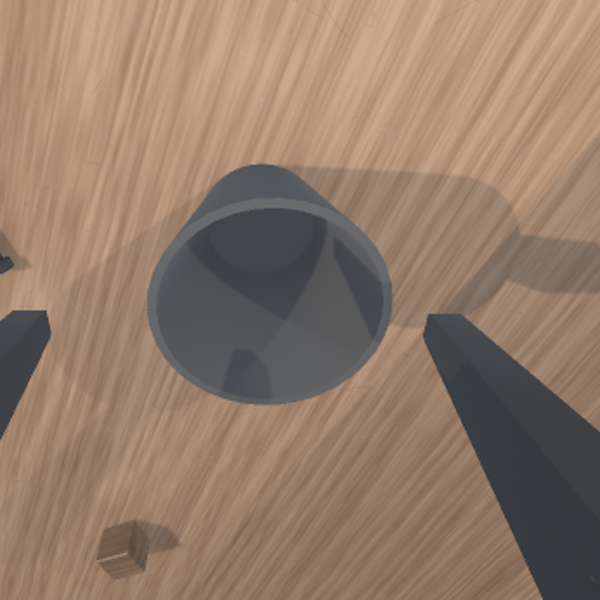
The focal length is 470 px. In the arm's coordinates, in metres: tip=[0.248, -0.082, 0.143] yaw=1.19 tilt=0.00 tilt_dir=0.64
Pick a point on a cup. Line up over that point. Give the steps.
Cup: at (269, 292)
Where the gripper would land: (238, 179)
Offset right in the image: about 0.014 m
Offset up in the image: about -0.048 m
Image right, in the arm's axes = (cos(yaw), sin(yaw)) = (cos(1.19), sin(1.19)) = (0.372, 0.928)
Image up, in the arm's axes = (-sin(yaw), cos(yaw)) = (-0.928, 0.372)
Move = offset right * image right + offset up * image up = 0.014 * (0.372, 0.928) + (-0.048) * (-0.928, 0.372) = (0.050, -0.005) m
Target = tip + move = (0.248, -0.082) + (0.050, -0.005) = (0.298, -0.087) m
Length of the move = sqrt(0.050^2 + (-0.005)^2) = 0.050 m
Lined up before moving (within 0.02 m)? 0.050 >= 0.02, so no
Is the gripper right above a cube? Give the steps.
Cube: at (123, 550)
Where the gripper would land: (238, 179)
Offset right in the image: about -0.072 m
Offset up in the image: about -0.240 m
Image right, in the arm's axes = (cos(yaw), sin(yaw)) = (cos(1.19), sin(1.19)) = (0.372, 0.928)
Image up, in the arm's axes = (-sin(yaw), cos(yaw)) = (-0.928, 0.372)
Move = offset right * image right + offset up * image up = -0.072 * (0.372, 0.928) + (-0.240) * (-0.928, 0.372) = (0.196, -0.156) m
Target = tip + move = (0.248, -0.082) + (0.196, -0.156) = (0.444, -0.238) m
Length of the move = sqrt(0.196^2 + (-0.156)^2) = 0.251 m
Lined up (within 0.02 m)? 0.251 >= 0.02, so no
